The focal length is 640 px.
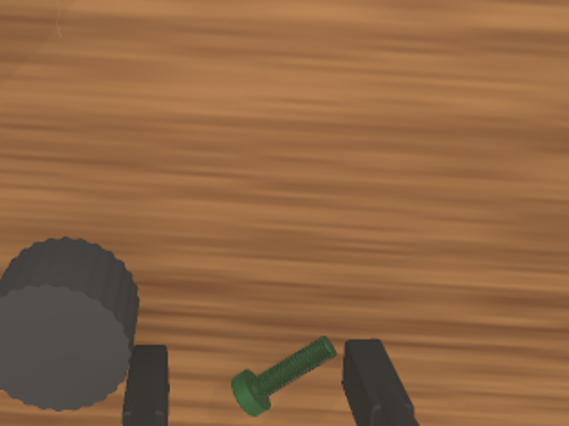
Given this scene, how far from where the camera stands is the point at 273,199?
14.5 centimetres

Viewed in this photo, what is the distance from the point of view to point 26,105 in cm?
12.9

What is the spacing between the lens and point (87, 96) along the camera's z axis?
13.0 cm

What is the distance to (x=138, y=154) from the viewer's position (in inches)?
5.38

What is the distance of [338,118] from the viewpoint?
139mm

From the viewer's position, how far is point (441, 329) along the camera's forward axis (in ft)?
0.55

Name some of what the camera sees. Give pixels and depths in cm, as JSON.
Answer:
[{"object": "cap", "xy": [60, 325], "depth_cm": 12.8}, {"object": "bolt", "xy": [277, 376], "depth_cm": 15.7}]

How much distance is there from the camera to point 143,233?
0.476ft
